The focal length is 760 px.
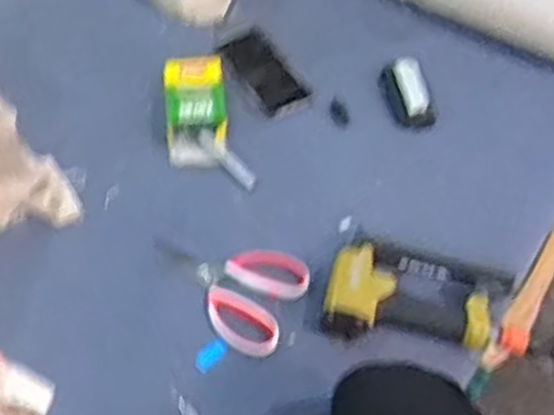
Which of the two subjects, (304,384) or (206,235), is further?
(206,235)

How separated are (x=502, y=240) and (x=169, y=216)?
0.440 meters

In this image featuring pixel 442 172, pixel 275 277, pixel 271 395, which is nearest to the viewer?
pixel 271 395

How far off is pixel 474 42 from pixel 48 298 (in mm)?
675

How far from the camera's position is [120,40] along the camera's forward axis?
1119mm

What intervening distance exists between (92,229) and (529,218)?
1.884ft

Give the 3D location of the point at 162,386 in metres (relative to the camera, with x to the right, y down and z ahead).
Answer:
(-0.122, 0.192, 0.797)

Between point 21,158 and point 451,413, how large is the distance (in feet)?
1.965

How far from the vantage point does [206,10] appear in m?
1.157

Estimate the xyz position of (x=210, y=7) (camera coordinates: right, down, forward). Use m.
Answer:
(-0.103, -0.302, 1.156)

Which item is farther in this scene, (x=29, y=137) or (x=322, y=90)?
(x=322, y=90)

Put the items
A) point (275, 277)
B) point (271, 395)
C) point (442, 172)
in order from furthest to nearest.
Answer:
point (442, 172), point (275, 277), point (271, 395)

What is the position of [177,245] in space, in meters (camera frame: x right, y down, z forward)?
(-0.120, 0.046, 0.909)

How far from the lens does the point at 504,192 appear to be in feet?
3.513

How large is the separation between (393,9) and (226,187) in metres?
0.427

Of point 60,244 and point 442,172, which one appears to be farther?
point 442,172

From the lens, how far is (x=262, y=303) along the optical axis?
867mm

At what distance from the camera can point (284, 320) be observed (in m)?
0.860

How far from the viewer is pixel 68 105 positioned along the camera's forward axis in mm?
1009

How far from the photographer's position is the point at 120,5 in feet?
3.841

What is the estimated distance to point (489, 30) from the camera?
1132 millimetres

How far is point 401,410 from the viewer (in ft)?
2.116

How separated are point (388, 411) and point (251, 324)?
0.762 feet
